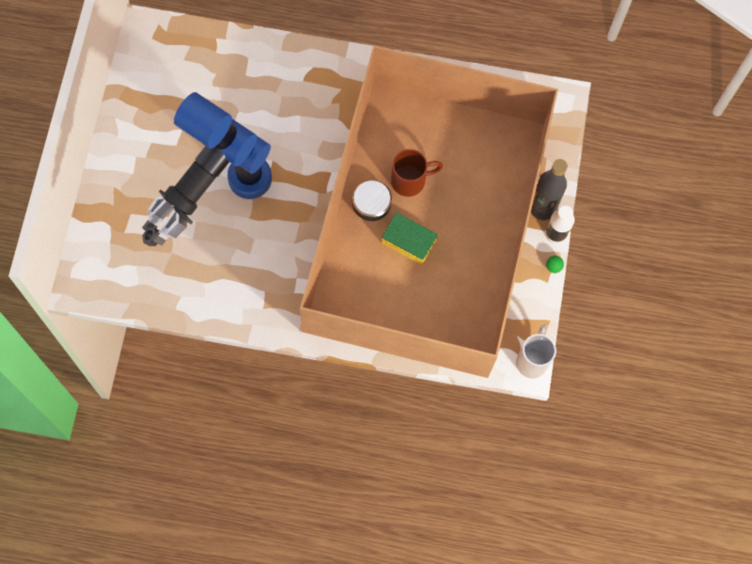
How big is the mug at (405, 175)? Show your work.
Actual size ≈ 9.4 cm
Endpoints: (394, 188), (424, 156)
Size in pixels = √((424 − 394)² + (188 − 156)²) = 44 px
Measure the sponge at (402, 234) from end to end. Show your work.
Actual size ≈ 10.4 cm
Endpoints: (387, 226), (430, 249)
Size in pixels = √((430 − 387)² + (249 − 226)²) = 49 px
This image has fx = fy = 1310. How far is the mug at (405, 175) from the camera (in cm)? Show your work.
Depth = focal length × actual size ÷ size in pixels = 1310 × 9.4 ÷ 44 = 279.9 cm
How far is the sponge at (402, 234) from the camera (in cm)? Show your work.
Depth = focal length × actual size ÷ size in pixels = 1310 × 10.4 ÷ 49 = 278.0 cm
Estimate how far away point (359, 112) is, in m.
2.782
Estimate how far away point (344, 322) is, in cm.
260.7
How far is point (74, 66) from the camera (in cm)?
265.9
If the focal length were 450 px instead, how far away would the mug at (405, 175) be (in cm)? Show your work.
Depth = focal length × actual size ÷ size in pixels = 450 × 9.4 ÷ 44 = 96.1 cm
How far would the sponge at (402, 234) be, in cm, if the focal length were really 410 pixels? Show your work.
Depth = focal length × actual size ÷ size in pixels = 410 × 10.4 ÷ 49 = 87.0 cm
